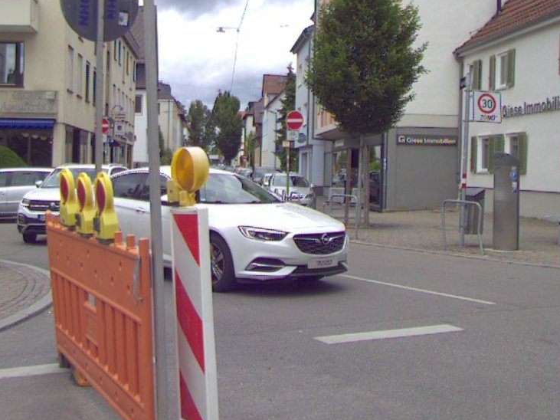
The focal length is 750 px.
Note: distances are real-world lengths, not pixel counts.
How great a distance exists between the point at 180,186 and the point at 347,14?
15688mm

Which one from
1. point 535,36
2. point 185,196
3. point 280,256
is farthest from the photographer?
point 535,36

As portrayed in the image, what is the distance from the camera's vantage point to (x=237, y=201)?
9325mm

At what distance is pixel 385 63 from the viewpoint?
18571 mm

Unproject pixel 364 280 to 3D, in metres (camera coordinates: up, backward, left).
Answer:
(-0.84, -9.75, -1.02)

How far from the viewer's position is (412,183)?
27.9m

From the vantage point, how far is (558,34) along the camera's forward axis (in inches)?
824

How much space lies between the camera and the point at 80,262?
4.46 m

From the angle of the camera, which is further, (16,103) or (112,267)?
(16,103)

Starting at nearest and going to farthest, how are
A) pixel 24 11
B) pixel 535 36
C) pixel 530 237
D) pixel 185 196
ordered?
pixel 185 196 → pixel 530 237 → pixel 535 36 → pixel 24 11

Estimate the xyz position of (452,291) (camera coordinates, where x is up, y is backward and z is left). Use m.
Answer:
(-0.89, -9.07, -1.94)

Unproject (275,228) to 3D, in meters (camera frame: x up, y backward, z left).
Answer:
(-0.20, -8.64, 0.07)

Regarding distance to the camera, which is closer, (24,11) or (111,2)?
(111,2)

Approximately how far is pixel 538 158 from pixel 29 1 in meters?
18.2

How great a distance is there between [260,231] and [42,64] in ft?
72.1

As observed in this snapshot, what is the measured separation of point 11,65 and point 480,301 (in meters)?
23.9

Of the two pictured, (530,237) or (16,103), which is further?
(16,103)

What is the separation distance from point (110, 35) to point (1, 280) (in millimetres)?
4835

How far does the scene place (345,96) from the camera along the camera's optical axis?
19.0m

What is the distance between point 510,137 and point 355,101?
7.75 m

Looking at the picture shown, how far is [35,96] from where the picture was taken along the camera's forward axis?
28.0m

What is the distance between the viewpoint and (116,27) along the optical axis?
17.6 feet

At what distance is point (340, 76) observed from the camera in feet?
60.6
